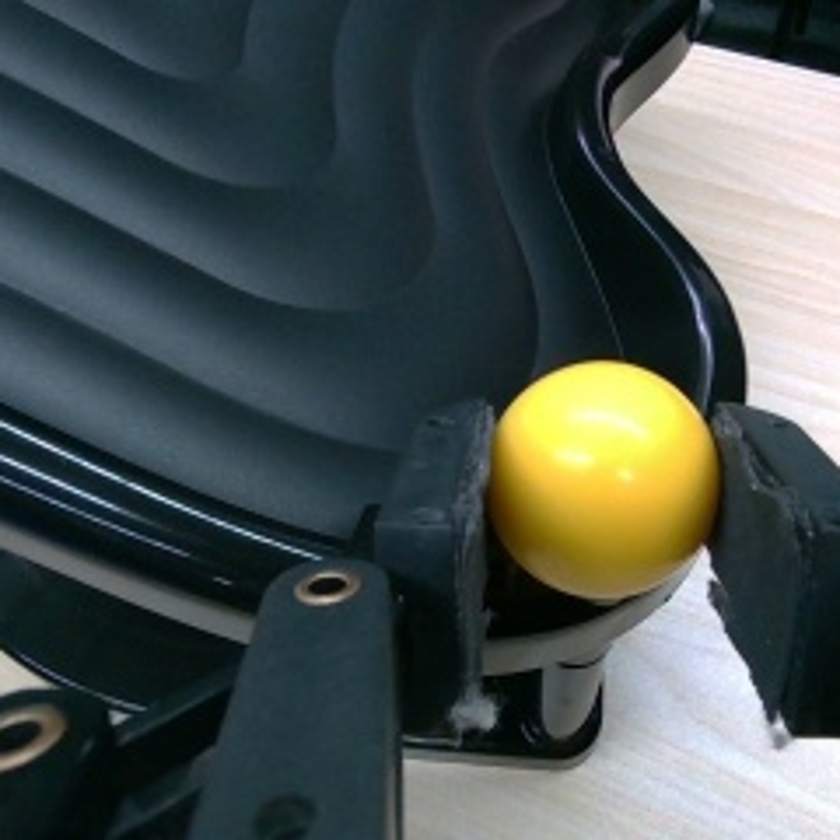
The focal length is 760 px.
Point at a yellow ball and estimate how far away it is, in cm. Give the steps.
Location: (603, 474)
Edge pixels: (603, 362), (603, 600)
Span in the image = 600 − 362 = 238 px
True span ≈ 3.0 cm
Distance = focal length × true span / span in the image = 760 × 3.0 / 238 = 9.6 cm
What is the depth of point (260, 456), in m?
0.113
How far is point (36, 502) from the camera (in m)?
0.105
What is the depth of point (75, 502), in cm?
9.3
